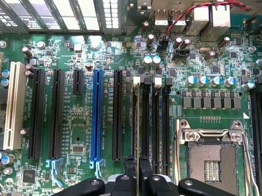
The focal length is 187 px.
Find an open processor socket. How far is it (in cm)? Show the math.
Location: (212, 161)
Edges: (174, 160), (250, 161)
Size in the image = sqrt((250 - 174)^2 + (161 - 160)^2) = 76 px
Actual size: about 7.5 cm
Depth = focal length * actual size / size in the image = 187 * 7.5 / 76 = 18.5 cm
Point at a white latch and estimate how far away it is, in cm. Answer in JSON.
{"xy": [136, 80], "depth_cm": 17.7}
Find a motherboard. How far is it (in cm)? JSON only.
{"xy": [79, 138], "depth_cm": 18.8}
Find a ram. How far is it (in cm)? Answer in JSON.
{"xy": [136, 119], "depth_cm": 18.7}
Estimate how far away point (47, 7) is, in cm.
16.0
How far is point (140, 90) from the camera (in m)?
0.189
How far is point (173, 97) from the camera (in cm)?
19.3
